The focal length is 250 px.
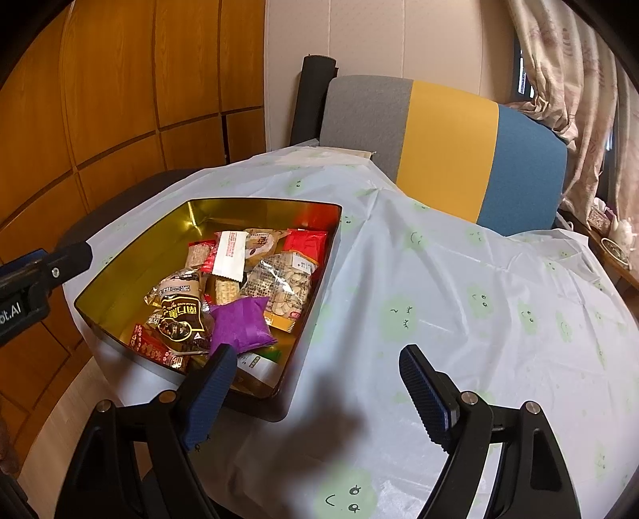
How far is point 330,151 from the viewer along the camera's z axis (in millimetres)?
836

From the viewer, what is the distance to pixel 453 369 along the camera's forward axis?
0.204 metres

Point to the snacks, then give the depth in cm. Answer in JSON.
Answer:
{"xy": [241, 324], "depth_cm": 18.1}

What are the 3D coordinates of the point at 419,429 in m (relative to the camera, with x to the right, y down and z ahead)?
(0.085, 0.125, 0.163)

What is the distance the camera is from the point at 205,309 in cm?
20.7

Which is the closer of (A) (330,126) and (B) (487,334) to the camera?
(B) (487,334)

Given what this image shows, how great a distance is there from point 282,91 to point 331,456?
5.261 feet

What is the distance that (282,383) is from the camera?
0.470ft

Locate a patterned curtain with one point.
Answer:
(575, 88)

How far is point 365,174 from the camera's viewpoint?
586 mm

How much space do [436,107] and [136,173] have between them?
1.203m

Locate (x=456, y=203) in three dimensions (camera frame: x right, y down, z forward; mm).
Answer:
(573, -307, 864)

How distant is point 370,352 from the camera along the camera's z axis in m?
0.221

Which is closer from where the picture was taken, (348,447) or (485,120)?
(348,447)

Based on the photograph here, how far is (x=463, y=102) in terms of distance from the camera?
25.88 inches

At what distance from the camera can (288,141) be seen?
1.356 m

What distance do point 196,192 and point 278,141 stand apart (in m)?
1.080

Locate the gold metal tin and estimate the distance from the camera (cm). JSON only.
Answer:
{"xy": [131, 275], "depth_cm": 28.4}

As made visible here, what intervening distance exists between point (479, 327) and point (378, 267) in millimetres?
152

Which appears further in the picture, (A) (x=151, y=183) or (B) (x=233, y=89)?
(B) (x=233, y=89)
